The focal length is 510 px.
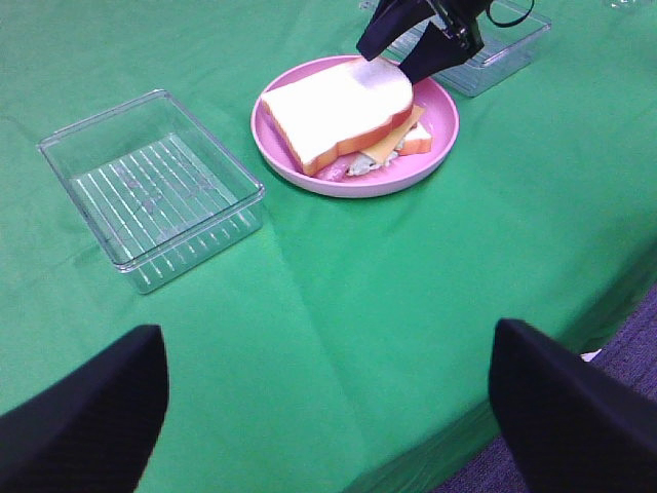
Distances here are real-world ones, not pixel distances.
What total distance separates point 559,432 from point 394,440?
27.7cm

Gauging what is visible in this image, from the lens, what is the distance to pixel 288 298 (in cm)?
41.6

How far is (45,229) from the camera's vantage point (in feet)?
1.537

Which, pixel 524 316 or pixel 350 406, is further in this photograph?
pixel 524 316

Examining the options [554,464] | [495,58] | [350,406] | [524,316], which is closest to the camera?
[554,464]

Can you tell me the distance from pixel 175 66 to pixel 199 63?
3.0 cm

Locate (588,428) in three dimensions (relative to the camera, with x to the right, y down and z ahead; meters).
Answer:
(0.042, 0.033, 0.081)

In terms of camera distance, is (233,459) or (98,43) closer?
(233,459)

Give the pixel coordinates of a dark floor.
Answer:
(616, 340)

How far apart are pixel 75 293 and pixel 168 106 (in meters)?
0.210

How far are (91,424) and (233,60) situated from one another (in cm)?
61.6

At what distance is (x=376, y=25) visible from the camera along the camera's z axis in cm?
44.7

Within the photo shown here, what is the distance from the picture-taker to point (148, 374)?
0.108 meters

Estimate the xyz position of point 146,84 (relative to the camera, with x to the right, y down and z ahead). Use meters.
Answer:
(-0.217, -0.168, 0.613)

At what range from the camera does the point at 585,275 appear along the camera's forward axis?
0.427 meters

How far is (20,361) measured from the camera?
0.385 meters

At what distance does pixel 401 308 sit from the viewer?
1.339ft

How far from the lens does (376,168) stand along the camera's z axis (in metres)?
0.494
